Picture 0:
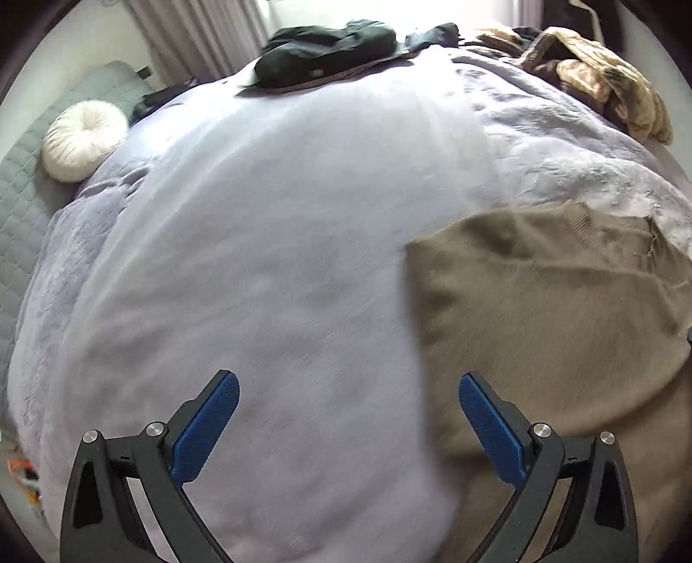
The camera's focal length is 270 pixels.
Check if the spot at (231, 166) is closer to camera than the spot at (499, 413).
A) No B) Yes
A
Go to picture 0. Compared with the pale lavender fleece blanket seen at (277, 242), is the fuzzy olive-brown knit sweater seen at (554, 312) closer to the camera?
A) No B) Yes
B
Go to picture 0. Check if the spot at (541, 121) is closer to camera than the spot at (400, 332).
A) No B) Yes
A
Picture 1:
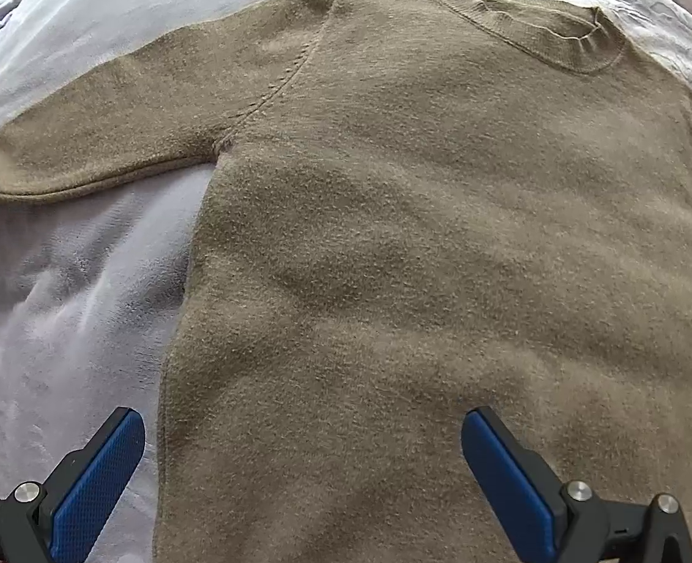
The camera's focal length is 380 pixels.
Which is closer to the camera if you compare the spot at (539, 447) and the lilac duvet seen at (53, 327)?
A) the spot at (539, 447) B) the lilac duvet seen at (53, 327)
A
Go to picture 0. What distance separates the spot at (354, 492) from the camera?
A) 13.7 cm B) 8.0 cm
A
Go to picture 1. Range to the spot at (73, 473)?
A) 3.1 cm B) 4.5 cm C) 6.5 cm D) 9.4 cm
C
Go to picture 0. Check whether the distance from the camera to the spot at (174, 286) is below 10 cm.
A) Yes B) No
B
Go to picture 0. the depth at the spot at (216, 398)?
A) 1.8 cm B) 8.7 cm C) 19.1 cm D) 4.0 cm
B
